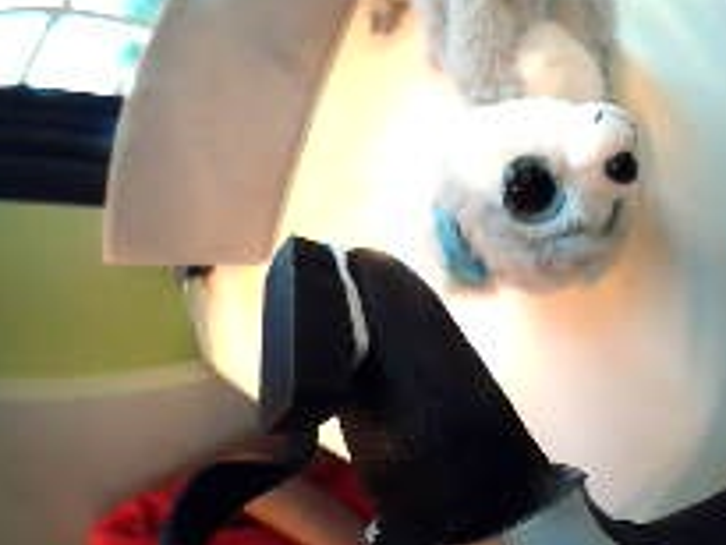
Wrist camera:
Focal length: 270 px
depth of the point at x=161, y=143 ... 161 millimetres
nearer to lens (the point at x=278, y=93 / the point at x=196, y=242) ... The point at x=278, y=93
shallower of the point at x=302, y=143 and the point at x=164, y=44 ... The point at x=164, y=44
sensor-to-point at x=270, y=104 distance ... 201 millimetres
the point at x=366, y=242–the point at x=161, y=143 distance ... 183 millimetres
the point at x=366, y=242 depth value ... 212 millimetres
